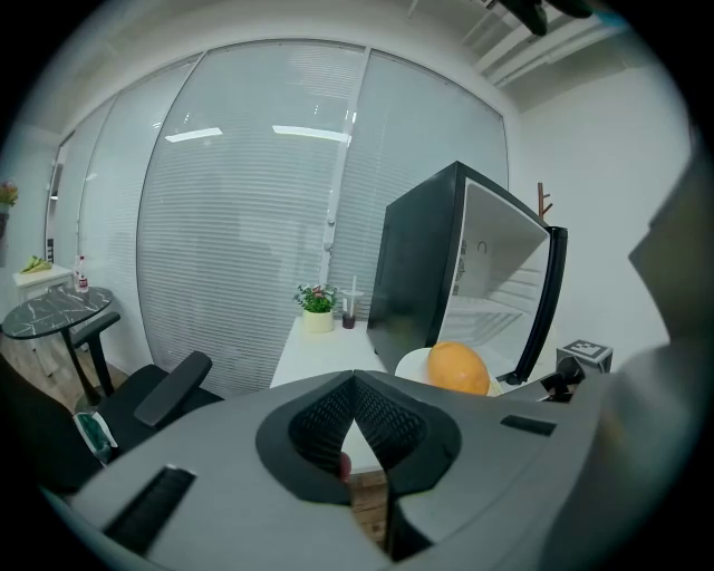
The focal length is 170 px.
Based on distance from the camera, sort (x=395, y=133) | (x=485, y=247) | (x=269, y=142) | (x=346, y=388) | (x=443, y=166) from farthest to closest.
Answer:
(x=443, y=166) > (x=395, y=133) > (x=269, y=142) > (x=485, y=247) > (x=346, y=388)

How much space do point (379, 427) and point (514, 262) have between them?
0.622 metres

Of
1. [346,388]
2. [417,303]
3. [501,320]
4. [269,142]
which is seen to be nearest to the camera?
[346,388]

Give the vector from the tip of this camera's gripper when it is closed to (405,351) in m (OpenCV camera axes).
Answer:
(0.092, 0.087, 0.224)

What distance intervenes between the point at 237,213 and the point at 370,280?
26.36 inches

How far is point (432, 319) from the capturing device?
26.5 cm

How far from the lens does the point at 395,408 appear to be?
0.214ft

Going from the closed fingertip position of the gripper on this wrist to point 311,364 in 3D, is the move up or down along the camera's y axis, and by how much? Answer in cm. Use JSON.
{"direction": "down", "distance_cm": 16.3}

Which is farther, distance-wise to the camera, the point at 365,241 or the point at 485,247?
the point at 365,241

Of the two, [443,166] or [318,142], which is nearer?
[318,142]

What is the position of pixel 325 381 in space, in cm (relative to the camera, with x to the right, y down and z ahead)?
(-1.8, 5.5, 8.7)

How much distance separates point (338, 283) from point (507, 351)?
0.685 m

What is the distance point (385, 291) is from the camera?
49.0cm

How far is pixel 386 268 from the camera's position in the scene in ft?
1.638

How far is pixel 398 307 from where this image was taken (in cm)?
39.3

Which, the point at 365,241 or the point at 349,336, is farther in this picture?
the point at 365,241

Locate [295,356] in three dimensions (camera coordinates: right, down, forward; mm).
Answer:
(-181, 205, 447)

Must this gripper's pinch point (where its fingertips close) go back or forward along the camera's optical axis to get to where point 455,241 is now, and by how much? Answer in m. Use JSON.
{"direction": "forward", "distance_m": 0.135}

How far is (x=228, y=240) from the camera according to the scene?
0.621 m

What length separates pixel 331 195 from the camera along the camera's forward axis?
658 millimetres

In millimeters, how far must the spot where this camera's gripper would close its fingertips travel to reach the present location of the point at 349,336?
536

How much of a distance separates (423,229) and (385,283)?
0.706 ft

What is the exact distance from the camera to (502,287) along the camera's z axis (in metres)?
0.465

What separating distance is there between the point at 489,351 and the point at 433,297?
432 millimetres

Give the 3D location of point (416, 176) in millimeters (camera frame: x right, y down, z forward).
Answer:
(284, -526, 709)

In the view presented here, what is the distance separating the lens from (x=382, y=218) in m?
0.720

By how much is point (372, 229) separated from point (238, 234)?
590 mm
